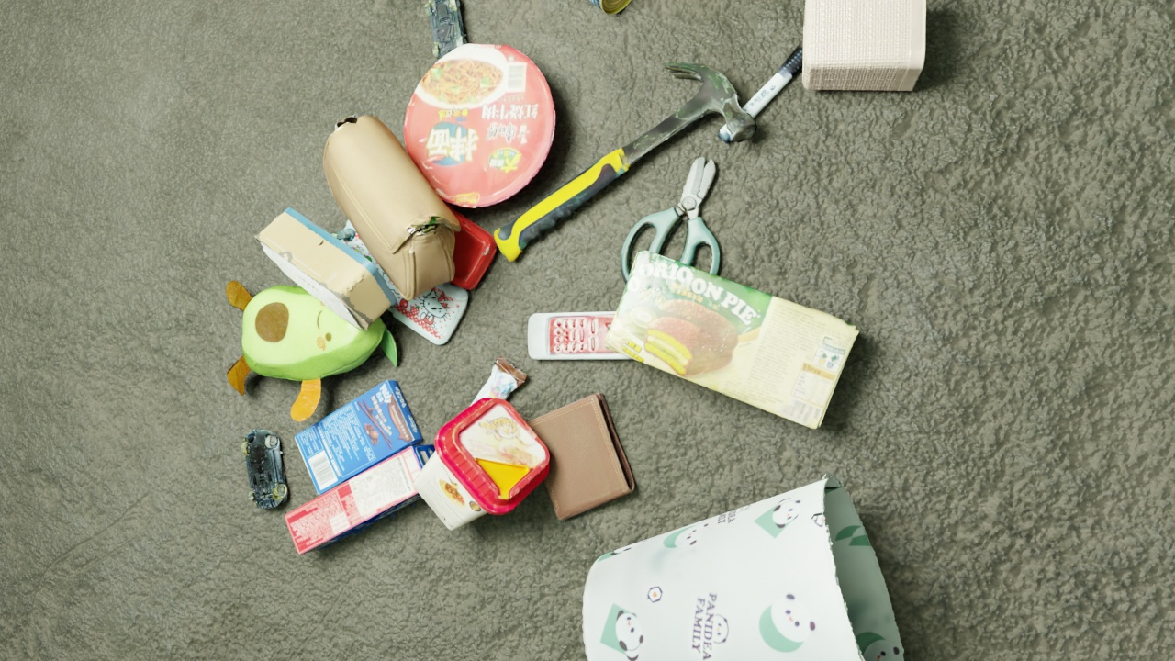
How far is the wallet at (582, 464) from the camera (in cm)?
96.7
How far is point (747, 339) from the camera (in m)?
0.857
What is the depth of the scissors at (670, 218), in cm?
94.8
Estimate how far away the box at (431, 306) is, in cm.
104.6
